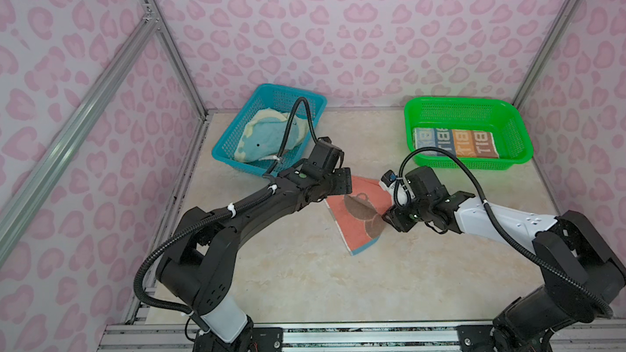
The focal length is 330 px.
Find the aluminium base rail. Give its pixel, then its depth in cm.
(127, 343), 76.0 cm
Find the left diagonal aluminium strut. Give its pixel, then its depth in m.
(12, 214), 0.535 m
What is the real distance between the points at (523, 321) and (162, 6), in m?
1.168
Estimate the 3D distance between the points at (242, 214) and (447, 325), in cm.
58.4
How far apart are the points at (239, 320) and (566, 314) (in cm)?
55.0
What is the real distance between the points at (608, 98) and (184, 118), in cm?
129.2
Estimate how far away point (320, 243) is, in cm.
91.1
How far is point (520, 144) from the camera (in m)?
1.027
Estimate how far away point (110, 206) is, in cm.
80.1
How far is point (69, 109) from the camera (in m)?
0.688
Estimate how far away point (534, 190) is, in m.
1.020
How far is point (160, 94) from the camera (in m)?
1.014
